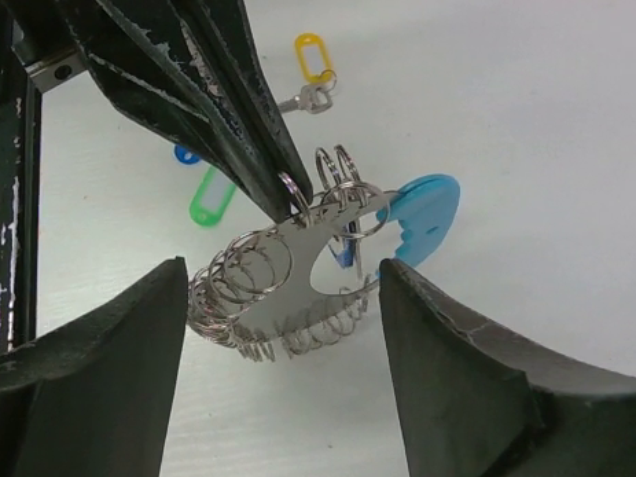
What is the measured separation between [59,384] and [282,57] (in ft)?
1.231

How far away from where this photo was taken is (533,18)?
42.1 cm

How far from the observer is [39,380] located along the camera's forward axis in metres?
0.067

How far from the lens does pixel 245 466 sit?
309 mm

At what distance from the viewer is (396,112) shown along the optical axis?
0.390 metres

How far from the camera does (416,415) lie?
112 mm

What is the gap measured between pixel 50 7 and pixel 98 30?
2.4 cm

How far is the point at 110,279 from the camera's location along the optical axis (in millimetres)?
347

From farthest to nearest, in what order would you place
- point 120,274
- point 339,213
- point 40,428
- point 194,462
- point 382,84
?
point 382,84, point 120,274, point 194,462, point 339,213, point 40,428

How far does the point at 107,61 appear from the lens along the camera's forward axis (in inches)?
6.15

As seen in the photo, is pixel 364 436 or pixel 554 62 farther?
pixel 554 62

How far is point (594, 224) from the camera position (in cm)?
36.1

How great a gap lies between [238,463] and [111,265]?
14.8cm

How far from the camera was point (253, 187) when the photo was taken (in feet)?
0.511

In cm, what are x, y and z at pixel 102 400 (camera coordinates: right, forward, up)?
(-3.3, 8.2, -2.5)

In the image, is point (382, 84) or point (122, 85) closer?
point (122, 85)

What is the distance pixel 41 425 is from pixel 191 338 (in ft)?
0.914

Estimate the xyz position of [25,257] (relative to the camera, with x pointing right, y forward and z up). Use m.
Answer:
(-0.198, 0.351, -0.013)

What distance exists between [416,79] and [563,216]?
142 mm

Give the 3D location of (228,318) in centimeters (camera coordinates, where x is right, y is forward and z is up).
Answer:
(-3.1, 18.6, -2.7)

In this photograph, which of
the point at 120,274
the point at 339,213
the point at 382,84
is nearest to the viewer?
the point at 339,213

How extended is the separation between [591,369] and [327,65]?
357 millimetres
